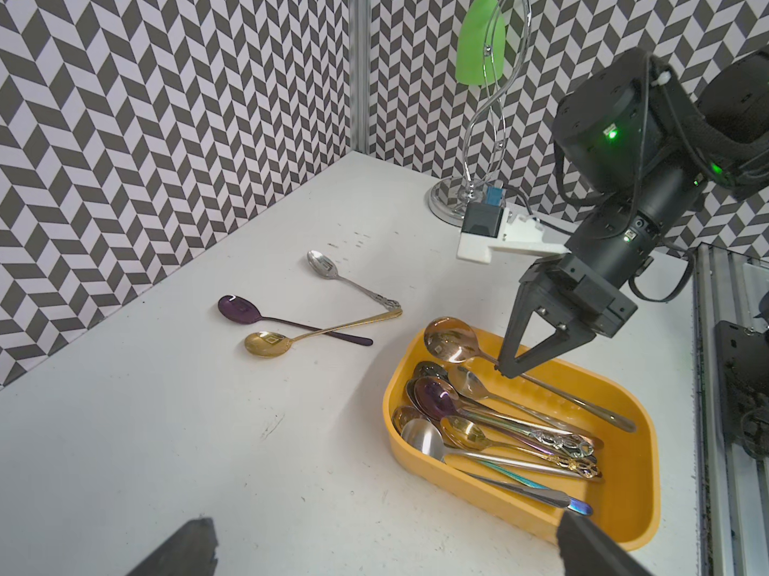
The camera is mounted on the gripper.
**How far is the fingertip position from the storage box at pixel <649, 478> (inches)?**
Roughly 13.2 inches.

**How far is the fingertip position from the gold spoon at pixel <264, 345> (inches)?**
Roughly 14.6 inches.

**How far is the fingertip position from the purple spoon at pixel <237, 310> (inches)?**
Roughly 16.9 inches.

**How far is the fingertip position from the copper spoon at pixel <449, 337> (inches)?**
Roughly 13.0 inches.

